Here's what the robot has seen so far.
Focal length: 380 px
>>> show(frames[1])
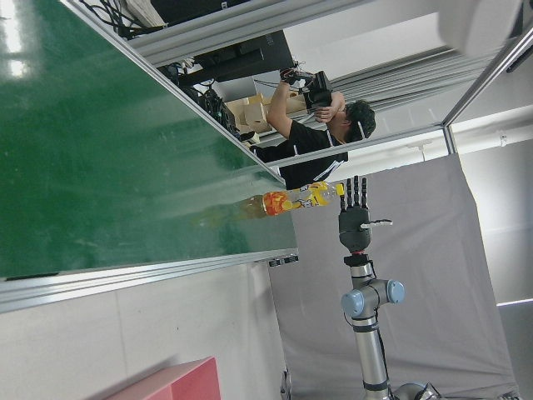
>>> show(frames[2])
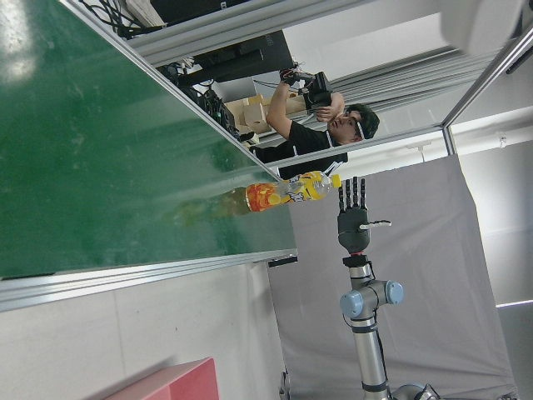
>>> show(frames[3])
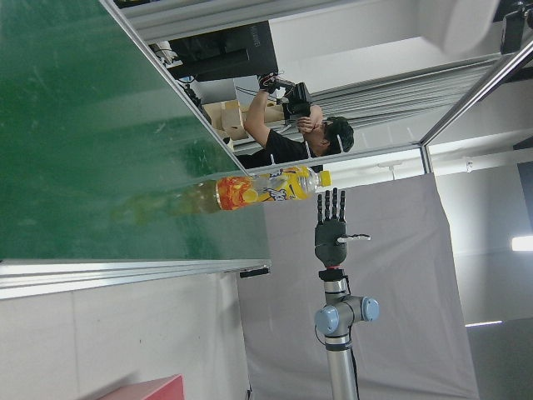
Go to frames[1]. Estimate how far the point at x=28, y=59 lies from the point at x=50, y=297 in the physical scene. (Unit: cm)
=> Looks like 18.2 cm.
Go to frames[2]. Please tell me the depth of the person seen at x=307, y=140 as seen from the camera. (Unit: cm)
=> About 195.5 cm from the camera.
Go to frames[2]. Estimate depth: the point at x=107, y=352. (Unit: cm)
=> Somewhere near 62.7 cm.
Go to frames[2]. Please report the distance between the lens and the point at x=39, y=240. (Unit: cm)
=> About 27.0 cm.
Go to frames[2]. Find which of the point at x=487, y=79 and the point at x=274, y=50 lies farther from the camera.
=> The point at x=274, y=50, by depth.
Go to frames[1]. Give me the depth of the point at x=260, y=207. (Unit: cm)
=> Estimated at 102.2 cm.
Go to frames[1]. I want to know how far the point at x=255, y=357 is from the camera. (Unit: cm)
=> 132.9 cm from the camera.
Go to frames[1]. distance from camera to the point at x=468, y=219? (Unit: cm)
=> The camera is 161.7 cm from the point at x=468, y=219.
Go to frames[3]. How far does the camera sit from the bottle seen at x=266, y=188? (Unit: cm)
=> The depth is 77.7 cm.
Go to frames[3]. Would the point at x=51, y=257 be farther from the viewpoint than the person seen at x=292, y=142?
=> Nope
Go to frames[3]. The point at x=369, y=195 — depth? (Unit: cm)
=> The camera is 168.5 cm from the point at x=369, y=195.
